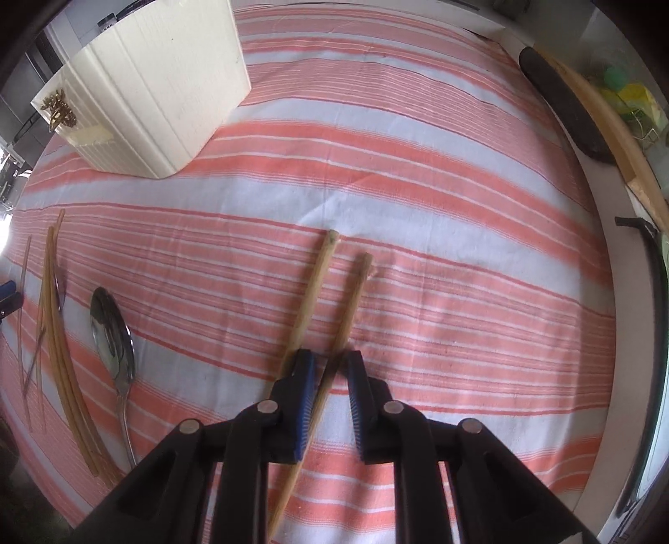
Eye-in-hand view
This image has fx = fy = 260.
Distance from camera: which is greater, point <381, 426> or point <233, 410>?

point <233, 410>

Point <143, 168> is how far from the camera? Answer in cm.

12.7

How far does point <381, 426> sit from point <231, 357>? Answer in cm.

8.0

Tell me the distance from the viewpoint to point <195, 410>. Answer in cm.

11.1

Give me the range from the camera to point <272, 124>. Answer in cm.

14.8

Guess how far point <519, 352> is from the lens. Answer in cm.

11.6

